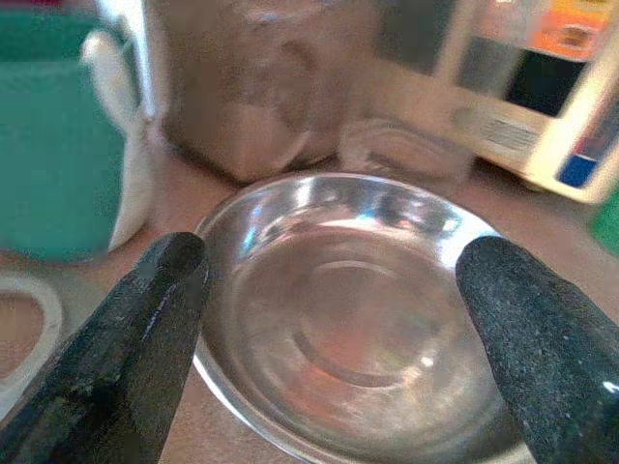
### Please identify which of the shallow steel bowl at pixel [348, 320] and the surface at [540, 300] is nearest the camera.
The surface at [540, 300] sits closer.

